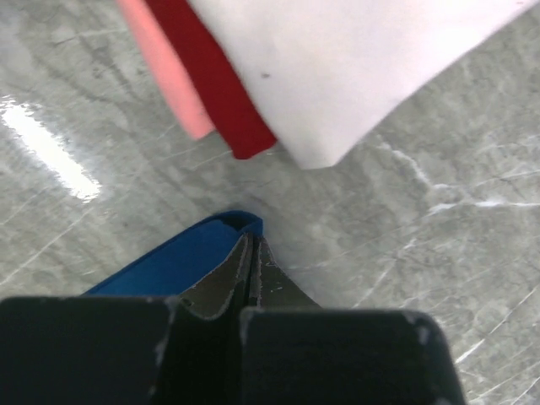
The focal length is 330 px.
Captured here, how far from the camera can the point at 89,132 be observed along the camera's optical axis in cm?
16.6

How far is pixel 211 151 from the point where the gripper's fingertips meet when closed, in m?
0.063

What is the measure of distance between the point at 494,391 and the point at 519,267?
13.0 centimetres

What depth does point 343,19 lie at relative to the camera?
0.375ft

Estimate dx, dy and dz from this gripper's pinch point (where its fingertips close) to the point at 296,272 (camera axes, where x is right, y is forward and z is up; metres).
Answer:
(0.024, 0.068, -0.027)

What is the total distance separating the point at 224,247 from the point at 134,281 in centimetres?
5.4

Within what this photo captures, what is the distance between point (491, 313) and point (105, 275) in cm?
29.6

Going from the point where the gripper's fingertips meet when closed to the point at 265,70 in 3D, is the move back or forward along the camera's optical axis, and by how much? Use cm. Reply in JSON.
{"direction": "back", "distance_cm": 3.4}

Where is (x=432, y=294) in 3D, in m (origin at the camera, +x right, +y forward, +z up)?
(0.125, 0.251, -0.069)

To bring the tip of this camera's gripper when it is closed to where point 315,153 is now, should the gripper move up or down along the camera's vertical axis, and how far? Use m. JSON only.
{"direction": "up", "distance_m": 0.039}

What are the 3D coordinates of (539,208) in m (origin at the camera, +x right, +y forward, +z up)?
(0.208, 0.251, -0.003)

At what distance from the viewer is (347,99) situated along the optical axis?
12.6cm

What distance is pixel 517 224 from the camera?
0.251 m

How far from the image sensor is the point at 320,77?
11.9 cm

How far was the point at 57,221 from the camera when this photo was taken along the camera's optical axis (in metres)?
0.175

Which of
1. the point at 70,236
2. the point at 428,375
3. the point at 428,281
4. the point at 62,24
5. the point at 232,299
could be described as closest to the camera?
the point at 428,375

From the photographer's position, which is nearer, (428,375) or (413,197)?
(428,375)

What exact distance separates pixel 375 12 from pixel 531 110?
0.579 ft

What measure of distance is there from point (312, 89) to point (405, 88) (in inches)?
1.72

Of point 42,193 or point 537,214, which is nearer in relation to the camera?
point 42,193

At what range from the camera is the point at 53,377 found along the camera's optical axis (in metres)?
0.029

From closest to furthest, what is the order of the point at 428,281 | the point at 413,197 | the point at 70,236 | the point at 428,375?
the point at 428,375
the point at 70,236
the point at 413,197
the point at 428,281

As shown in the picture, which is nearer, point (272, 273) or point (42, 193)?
point (272, 273)

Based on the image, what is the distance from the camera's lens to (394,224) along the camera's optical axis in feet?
0.735

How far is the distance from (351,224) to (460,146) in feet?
0.295

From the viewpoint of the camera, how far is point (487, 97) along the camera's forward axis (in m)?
0.213

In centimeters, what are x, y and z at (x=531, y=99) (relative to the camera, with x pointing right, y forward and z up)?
(17.8, 22.1, 7.1)
